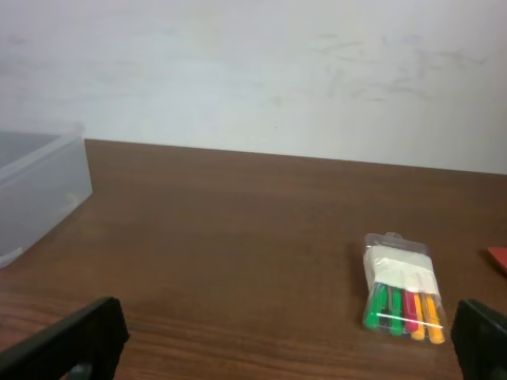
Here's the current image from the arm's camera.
[request] If the centre marker had to be moved to sit on the container located at [19, 168], should the marker go right or left?
[reply] left
[request] If this photo were printed as a transparency, would the container located at [19, 168] appear on the right or left when viewed face-down?
[reply] right
